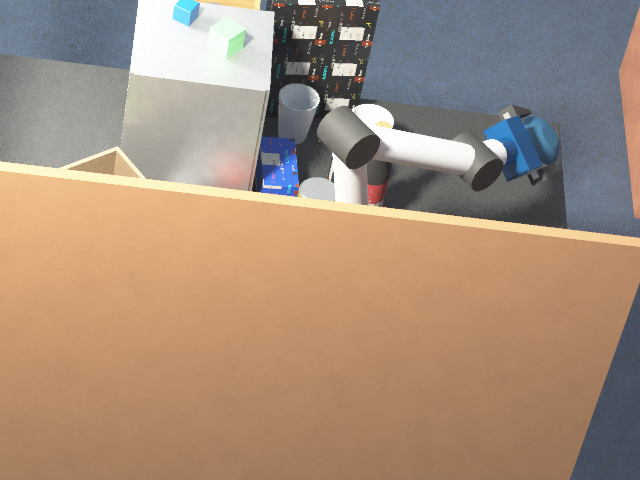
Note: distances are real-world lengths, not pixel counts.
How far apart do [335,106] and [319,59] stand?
4.97 inches

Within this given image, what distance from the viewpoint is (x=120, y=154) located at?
4.132 m

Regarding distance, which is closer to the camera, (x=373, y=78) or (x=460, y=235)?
(x=460, y=235)

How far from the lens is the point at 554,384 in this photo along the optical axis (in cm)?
401.2

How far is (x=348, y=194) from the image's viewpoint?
3.980 m

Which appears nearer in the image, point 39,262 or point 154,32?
point 39,262

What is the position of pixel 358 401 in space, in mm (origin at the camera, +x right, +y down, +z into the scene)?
(65, 273, 4052)

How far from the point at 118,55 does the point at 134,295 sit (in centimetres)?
217.1

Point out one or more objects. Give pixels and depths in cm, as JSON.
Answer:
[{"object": "cup", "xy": [296, 111], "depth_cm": 439.2}, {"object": "box", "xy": [277, 167], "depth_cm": 430.5}]

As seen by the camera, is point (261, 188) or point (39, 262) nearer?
point (39, 262)

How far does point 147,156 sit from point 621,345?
170.6cm

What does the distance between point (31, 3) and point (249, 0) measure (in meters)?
1.824

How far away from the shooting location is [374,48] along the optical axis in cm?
613.2

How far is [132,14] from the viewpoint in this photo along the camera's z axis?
6.083 metres

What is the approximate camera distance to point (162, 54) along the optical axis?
13.477ft

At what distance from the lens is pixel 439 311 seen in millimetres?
3890

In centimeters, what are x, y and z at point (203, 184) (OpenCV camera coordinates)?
(-20.7, -9.8, 424.2)

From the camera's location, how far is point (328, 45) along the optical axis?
4396mm
